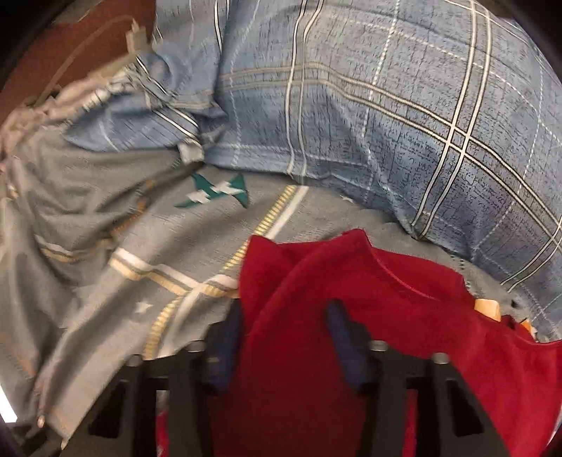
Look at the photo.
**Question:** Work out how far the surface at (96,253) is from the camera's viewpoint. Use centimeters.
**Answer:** 16.4cm

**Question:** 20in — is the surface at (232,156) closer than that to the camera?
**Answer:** yes

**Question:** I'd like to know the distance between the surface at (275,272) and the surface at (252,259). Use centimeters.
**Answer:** 1.6cm

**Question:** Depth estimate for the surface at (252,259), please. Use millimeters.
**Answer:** 123mm

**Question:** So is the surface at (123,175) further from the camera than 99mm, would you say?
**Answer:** yes

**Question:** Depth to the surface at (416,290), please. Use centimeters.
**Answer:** 12.7cm

